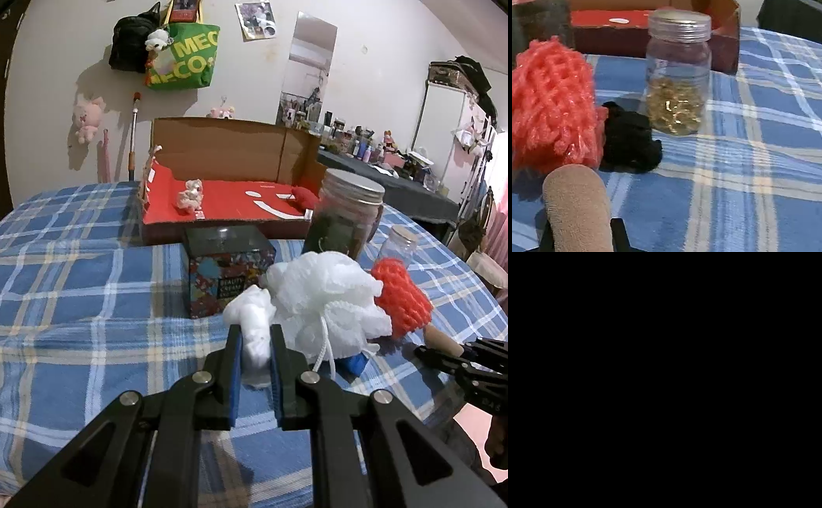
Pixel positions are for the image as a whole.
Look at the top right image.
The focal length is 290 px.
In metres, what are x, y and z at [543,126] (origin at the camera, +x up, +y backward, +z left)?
(0.000, -0.115, 0.053)

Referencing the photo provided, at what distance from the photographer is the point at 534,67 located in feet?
0.423

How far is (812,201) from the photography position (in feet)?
0.509

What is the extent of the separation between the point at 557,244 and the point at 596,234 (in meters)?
0.014

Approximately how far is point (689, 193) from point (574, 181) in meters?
0.070

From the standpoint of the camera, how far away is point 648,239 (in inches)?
4.93

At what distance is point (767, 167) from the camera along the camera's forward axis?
177 mm

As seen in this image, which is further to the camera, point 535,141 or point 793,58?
point 793,58

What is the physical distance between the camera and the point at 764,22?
1296mm

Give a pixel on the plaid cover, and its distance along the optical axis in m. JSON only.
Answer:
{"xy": [793, 184], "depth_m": 0.166}

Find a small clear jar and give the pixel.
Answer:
(677, 73)

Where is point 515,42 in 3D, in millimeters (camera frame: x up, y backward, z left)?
(60, -170, 99)

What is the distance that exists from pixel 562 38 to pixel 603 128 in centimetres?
8.9

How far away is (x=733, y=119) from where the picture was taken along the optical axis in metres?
0.220

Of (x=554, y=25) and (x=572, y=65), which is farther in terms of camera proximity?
(x=554, y=25)

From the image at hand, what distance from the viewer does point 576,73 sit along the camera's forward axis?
137 millimetres

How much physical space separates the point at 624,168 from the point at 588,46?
0.167 meters

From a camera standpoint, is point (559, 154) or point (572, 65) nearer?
point (559, 154)

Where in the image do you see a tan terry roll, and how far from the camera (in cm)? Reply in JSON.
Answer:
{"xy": [578, 202], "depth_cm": 9.8}

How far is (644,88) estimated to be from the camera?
0.818 feet
